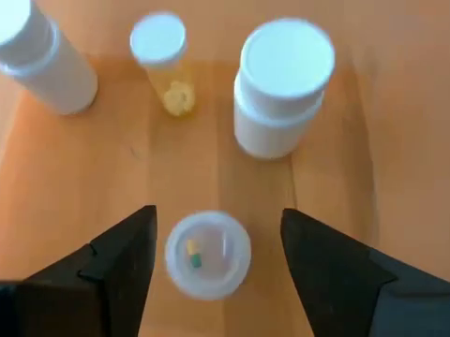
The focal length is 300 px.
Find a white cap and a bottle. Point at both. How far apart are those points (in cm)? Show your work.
White cap: pixel (157, 37), depth ≈ 14.1 cm
Bottle: pixel (9, 29), depth ≈ 14.1 cm
Difference across the image ≈ 7.0 cm
Depth difference = 14.1 - 14.1 = 0.0 cm
Total distance = sqrt(difference across the image^2 + depth difference^2) = sqrt(7.0^2 + 0.0^2) = 7.0 cm
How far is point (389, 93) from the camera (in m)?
0.188
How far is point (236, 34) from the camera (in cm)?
21.6
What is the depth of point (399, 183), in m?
0.172
